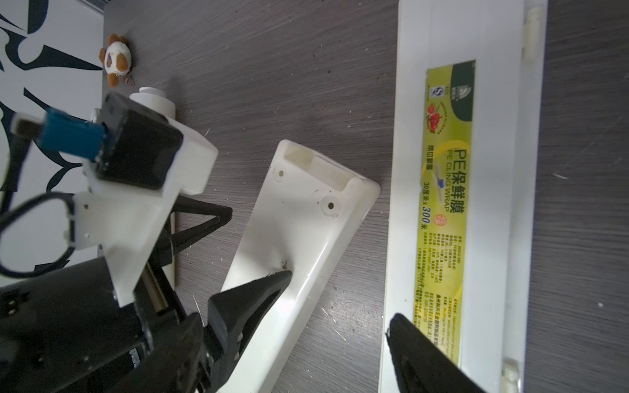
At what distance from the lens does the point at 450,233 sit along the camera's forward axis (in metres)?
0.154

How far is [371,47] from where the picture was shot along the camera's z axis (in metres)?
0.219

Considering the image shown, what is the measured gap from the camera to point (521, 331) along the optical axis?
152 millimetres

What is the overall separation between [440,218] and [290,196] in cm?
11.3

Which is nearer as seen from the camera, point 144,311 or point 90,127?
point 90,127

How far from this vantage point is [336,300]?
0.241 m

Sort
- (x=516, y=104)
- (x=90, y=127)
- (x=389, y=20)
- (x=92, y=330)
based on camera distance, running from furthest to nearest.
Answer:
1. (x=389, y=20)
2. (x=516, y=104)
3. (x=92, y=330)
4. (x=90, y=127)

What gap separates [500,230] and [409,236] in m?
0.056

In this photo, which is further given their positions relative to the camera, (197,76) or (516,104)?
(197,76)

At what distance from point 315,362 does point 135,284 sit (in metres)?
0.215

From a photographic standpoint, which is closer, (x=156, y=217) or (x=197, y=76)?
(x=156, y=217)

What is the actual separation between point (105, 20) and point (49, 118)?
824 mm

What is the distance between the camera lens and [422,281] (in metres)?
0.162

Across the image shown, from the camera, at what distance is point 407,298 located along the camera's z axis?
0.555 feet

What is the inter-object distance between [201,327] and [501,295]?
0.604 ft

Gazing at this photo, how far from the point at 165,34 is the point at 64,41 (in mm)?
335

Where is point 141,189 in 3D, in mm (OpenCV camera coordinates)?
(-79, -4, 106)

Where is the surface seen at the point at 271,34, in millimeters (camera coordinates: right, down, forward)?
(-46, -201, 290)

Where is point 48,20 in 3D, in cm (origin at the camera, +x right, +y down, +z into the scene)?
(-60.5, -38.8, 51.4)

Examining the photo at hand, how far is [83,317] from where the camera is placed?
0.381ft

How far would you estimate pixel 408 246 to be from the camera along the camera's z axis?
16.9 centimetres

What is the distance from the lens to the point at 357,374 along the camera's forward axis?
228mm

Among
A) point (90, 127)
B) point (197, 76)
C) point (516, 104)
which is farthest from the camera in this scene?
point (197, 76)
